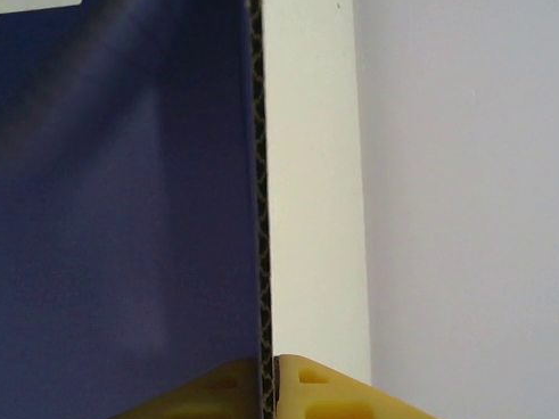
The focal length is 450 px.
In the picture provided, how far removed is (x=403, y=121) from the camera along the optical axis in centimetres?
49.6

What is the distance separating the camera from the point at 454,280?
517 mm

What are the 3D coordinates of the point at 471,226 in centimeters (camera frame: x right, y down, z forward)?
(21.1, 1.8, 49.5)

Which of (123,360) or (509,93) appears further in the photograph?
(509,93)

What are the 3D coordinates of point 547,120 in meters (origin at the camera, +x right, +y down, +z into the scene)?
(0.264, -0.088, 0.445)

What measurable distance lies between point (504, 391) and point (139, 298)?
0.533 m

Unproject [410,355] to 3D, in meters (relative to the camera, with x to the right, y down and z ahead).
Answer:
(0.164, 0.184, 0.562)

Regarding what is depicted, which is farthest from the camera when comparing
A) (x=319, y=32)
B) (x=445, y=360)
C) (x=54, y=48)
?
(x=445, y=360)

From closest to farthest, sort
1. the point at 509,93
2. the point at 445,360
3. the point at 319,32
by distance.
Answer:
the point at 319,32
the point at 509,93
the point at 445,360

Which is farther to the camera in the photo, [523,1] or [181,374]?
[523,1]

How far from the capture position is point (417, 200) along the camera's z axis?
0.511 meters

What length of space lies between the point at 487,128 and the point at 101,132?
43.7 cm

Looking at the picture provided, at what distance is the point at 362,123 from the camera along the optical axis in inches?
20.14

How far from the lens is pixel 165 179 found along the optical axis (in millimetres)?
125

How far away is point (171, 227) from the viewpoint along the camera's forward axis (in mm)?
127

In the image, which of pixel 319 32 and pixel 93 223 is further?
pixel 319 32

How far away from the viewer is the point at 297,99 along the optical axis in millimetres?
348

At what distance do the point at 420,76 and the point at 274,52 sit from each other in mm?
229

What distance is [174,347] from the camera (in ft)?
0.428

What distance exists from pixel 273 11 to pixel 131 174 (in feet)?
0.744

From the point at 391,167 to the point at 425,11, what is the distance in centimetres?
16.6

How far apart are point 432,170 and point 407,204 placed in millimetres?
48

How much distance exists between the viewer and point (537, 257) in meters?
0.477
